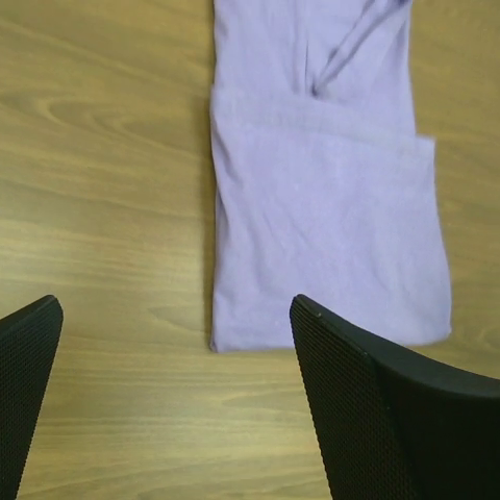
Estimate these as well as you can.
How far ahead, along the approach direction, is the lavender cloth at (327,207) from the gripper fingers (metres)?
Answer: Roughly 0.194 metres.
